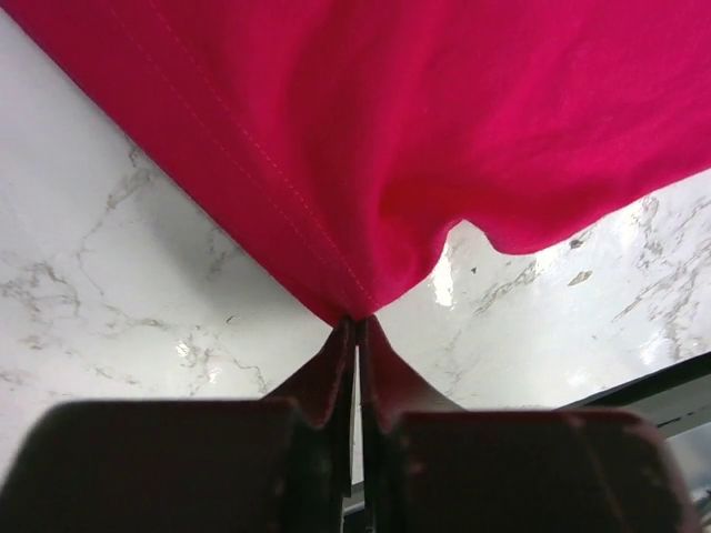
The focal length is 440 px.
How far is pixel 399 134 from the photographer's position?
0.378ft

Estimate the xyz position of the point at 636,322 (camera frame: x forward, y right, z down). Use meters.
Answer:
(0.235, 0.150, 0.030)

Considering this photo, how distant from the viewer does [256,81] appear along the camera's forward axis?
9.7 cm

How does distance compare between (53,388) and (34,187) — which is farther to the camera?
(53,388)

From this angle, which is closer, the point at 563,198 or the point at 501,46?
the point at 501,46

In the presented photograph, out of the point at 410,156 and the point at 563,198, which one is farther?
the point at 563,198

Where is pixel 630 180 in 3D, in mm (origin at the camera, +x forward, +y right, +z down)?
(147, 92, -30)

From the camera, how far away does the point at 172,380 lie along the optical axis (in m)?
0.162

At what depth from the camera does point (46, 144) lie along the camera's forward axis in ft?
0.313

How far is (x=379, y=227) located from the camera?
0.433 ft

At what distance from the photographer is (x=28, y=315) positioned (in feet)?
0.410

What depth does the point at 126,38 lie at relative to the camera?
86mm

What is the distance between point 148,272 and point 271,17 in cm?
7.8

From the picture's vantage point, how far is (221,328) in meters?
0.150

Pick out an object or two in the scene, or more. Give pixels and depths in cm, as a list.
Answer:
- red t-shirt (444,122): 11.8 cm

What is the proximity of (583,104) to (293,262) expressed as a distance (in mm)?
98

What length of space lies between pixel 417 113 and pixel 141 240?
8.2 centimetres

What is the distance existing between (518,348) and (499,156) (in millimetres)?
121
